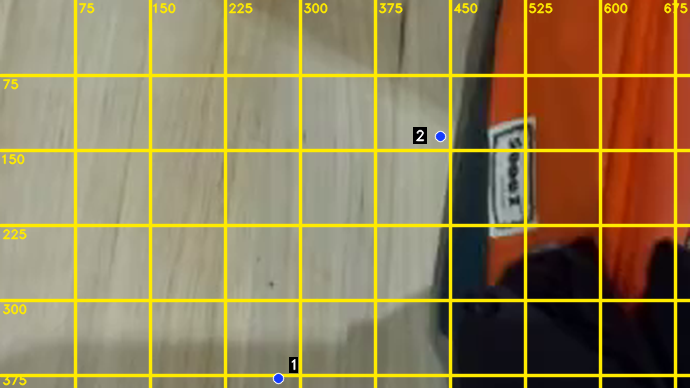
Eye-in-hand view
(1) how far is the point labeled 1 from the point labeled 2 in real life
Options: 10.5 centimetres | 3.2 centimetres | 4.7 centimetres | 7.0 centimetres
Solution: 10.5 centimetres
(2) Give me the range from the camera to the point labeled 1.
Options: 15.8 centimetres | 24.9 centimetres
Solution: 24.9 centimetres
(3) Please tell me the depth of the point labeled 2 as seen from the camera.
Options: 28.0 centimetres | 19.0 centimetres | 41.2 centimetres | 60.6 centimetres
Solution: 28.0 centimetres
